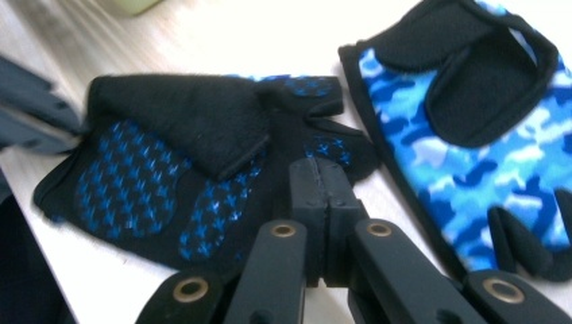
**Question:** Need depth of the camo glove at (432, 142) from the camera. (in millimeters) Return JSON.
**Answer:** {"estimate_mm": 109}

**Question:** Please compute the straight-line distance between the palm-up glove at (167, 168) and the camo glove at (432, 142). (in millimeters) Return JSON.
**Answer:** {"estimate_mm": 101}

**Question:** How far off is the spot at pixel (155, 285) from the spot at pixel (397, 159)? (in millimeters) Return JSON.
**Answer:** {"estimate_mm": 101}

